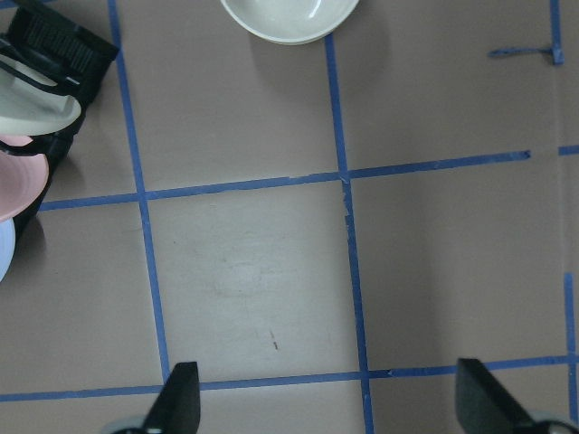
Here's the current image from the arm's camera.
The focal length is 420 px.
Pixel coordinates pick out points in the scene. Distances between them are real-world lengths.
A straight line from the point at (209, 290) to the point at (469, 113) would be 36.2 centimetres long.
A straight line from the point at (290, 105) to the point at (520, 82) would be 25.3 centimetres long.
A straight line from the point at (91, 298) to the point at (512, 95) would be 54.3 centimetres long.
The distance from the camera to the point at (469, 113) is 46.5 centimetres.
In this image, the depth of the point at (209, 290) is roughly 50.4 centimetres.
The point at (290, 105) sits 47.6 centimetres from the camera.
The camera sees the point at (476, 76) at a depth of 46.1 centimetres.
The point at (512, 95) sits 46.0 centimetres from the camera.
